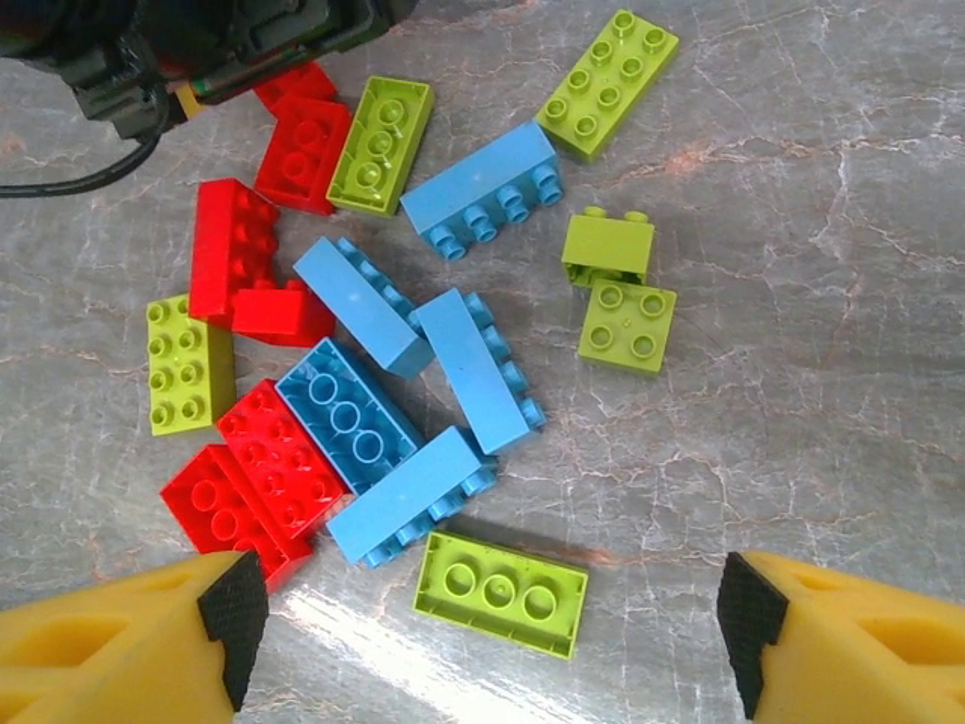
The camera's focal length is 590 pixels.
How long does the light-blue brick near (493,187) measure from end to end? About 0.063 metres
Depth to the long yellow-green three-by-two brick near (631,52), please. About 0.255 metres
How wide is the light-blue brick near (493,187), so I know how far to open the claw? About 0.033 metres
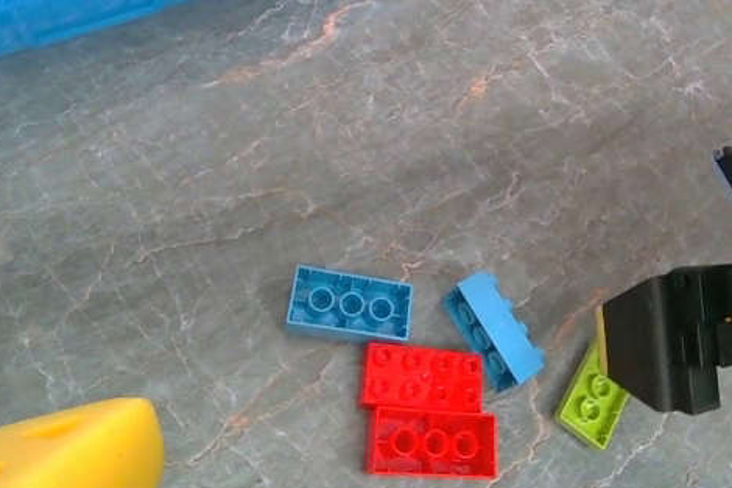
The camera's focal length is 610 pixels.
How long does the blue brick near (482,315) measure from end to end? About 0.065 metres
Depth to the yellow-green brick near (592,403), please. About 0.358 metres
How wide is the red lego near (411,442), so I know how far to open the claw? About 0.030 metres
